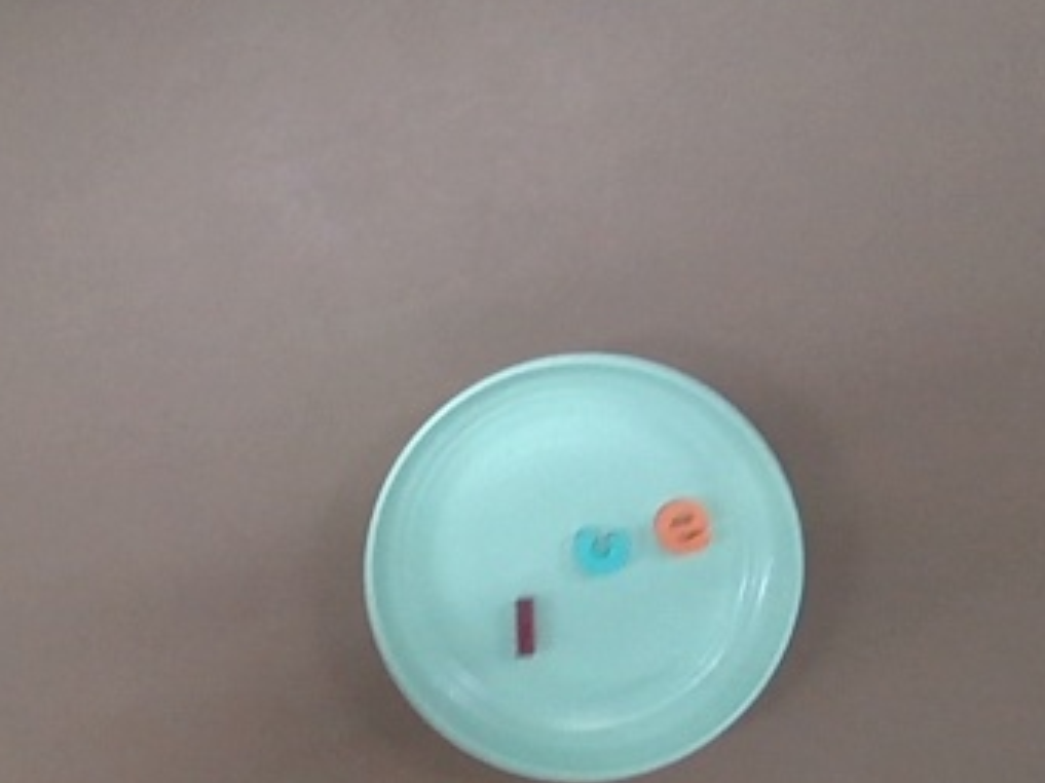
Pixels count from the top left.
The span of the green plate at [655, 648] from edge to edge is 196mm.
